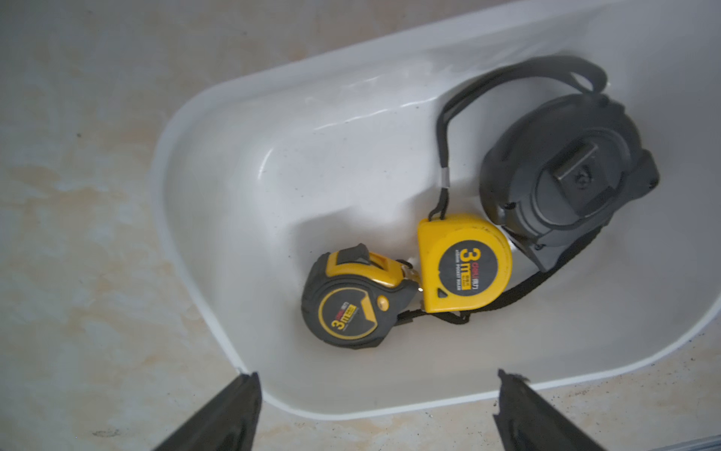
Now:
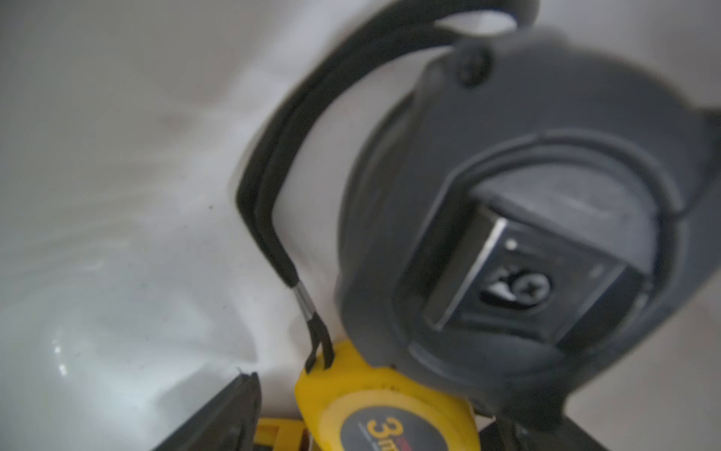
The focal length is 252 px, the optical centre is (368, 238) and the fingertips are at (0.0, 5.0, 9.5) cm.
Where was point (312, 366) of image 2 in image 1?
[433, 217]
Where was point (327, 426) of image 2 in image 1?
[437, 249]
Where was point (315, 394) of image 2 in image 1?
[434, 228]
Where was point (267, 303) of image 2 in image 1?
[411, 177]
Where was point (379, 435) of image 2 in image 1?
[464, 259]
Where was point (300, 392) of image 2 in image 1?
[423, 229]
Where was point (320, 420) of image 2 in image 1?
[434, 245]
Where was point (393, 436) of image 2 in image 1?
[471, 261]
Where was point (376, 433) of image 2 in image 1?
[463, 257]
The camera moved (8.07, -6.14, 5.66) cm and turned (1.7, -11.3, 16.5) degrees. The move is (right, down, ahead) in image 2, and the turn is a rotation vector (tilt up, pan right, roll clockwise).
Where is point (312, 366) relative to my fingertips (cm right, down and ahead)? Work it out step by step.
In image 1: (433, 217)
Lens distortion: small
Corrected for the turn = (433, 217) rotated by (-1.7, 11.3, -16.5) degrees = (480, 197)
Disparity in y = 197 - 366 = -169 px
Pixels from centre = 197 - 238 = -41 px
Depth = (focal length * move down - pixels from centre * move ahead) / disparity = (252 * (-6.14) - (-41) * 5.66) / (-169) = (-1547.28 - (-232.06)) / (-169) = -1315.22 / (-169) = 7.8 cm
Right of the camera ≈ -1.7 cm
Down from the camera ≈ 3.7 cm
From the fingertips = (right, down, depth) - fingertips = (-1.7, 3.7, 7.8) - (0.0, 5.0, 9.5) = (-1.7, -1.3, -1.7) cm
Between the fingers? no
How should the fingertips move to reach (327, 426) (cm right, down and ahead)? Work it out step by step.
In image 1: (437, 249)
Lens distortion: small
Corrected for the turn = (437, 249) rotated by (-1.7, 11.3, -16.5) degrees = (495, 228)
Disparity in y = 228 - 426 = -198 px
Pixels from centre = 228 - 238 = -10 px
Depth = (focal length * move down - pixels from centre * move ahead) / disparity = (252 * (-6.14) - (-10) * 5.66) / (-198) = (-1547.28 - (-56.6)) / (-198) = -1490.68 / (-198) = 7.5 cm
Right of the camera ≈ -1.3 cm
Down from the camera ≈ 5.2 cm
From the fingertips = (right, down, depth) - fingertips = (-1.3, 5.2, 7.5) - (0.0, 5.0, 9.5) = (-1.3, 0.2, -2.0) cm
Between the fingers? yes
